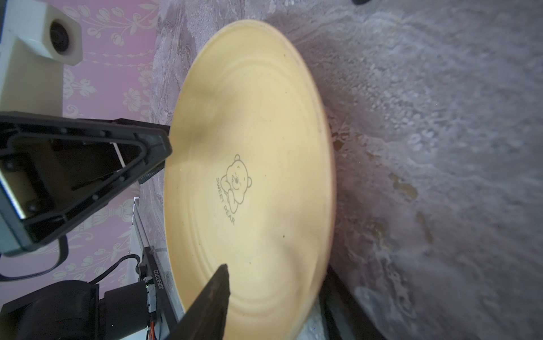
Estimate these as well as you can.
At what distance from the camera does the spot at pixel (204,300) appear?
Answer: Roughly 6.9 centimeters from the viewpoint.
Say how far the spot at pixel (259,128) is from the spot at pixel (204,300).
Answer: That's roughly 9.3 centimeters.
Could you check if the spot at pixel (259,128) is closer to the camera than 6 centimeters?
Answer: No
What's the camera's distance to the spot at pixel (248,284)?
Answer: Its depth is about 12.8 centimeters.
What distance is the spot at pixel (149,276) from the camera at?
Answer: Depth: 31.4 centimeters.
Which has the larger distance to the camera, the spot at pixel (290,29) or the spot at pixel (414,217)?
Answer: My answer is the spot at pixel (290,29).
